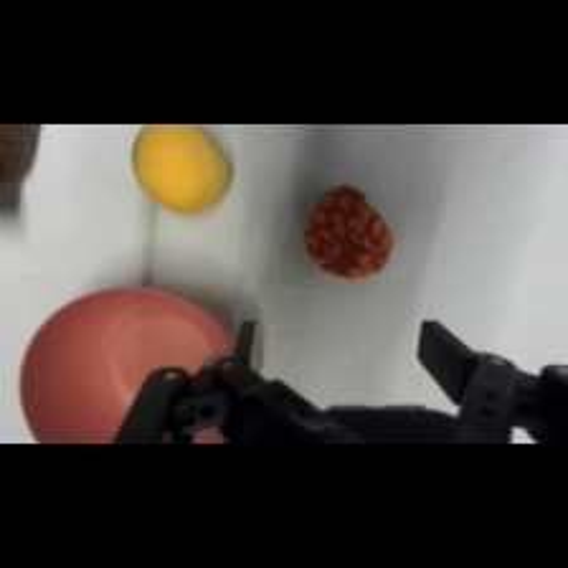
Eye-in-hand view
The red ball seen at (348, 234) less wide than 8 centimetres?
Yes
Please tell me whether the pink bowl or the plain yellow ball seen at (181, 166) is farther from the camera.
The pink bowl
